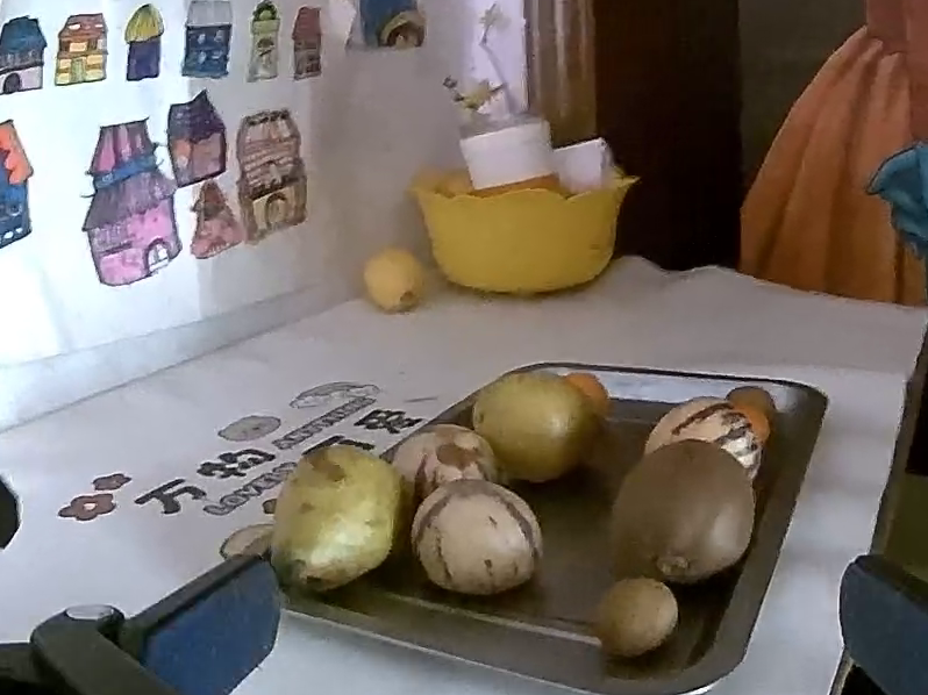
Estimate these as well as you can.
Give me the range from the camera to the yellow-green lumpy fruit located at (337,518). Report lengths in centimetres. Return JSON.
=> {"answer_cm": 31.8}
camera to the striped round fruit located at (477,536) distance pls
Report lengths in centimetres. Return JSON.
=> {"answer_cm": 32.2}
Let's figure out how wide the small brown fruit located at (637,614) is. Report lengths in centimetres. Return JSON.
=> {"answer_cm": 2.7}
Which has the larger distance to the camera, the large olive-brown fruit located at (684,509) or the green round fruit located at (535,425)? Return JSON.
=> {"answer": "green round fruit"}
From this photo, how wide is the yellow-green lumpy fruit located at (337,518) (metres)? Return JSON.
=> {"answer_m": 0.053}
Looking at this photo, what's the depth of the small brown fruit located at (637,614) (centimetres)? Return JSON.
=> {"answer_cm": 28.5}
